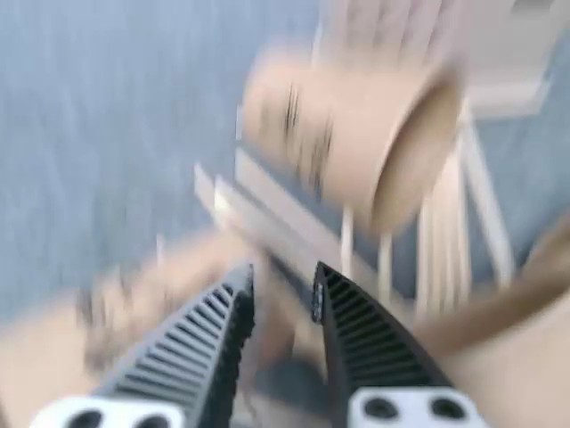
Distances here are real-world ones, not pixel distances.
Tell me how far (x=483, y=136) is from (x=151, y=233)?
21.0 centimetres

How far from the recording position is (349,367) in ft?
0.287

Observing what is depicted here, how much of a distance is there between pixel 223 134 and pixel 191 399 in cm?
20.5

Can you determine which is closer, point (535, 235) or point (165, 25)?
point (535, 235)

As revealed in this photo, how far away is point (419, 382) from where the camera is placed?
0.082 metres

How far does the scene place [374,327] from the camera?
9.9cm

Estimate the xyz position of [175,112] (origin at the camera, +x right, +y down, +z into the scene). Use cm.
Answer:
(-7.4, -7.0, 27.4)

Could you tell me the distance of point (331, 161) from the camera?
18.8 centimetres

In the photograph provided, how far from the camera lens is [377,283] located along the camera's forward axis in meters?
0.202

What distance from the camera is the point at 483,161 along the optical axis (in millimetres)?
244

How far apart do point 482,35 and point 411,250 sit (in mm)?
125

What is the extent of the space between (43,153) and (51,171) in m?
0.018

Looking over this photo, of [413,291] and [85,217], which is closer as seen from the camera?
[413,291]

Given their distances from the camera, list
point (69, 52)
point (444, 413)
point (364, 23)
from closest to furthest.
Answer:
point (444, 413) → point (364, 23) → point (69, 52)

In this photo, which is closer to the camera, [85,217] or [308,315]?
[308,315]

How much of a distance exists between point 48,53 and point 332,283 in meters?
0.314

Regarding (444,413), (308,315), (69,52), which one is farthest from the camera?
(69,52)

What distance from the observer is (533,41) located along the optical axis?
22.7 cm

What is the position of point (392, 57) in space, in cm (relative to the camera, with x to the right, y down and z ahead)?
(6.2, -9.1, 23.1)

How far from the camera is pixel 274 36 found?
1.033 ft

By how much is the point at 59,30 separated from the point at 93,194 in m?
0.181

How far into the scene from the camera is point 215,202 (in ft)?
0.766

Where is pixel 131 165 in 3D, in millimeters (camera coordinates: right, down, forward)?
(-95, -32, 250)
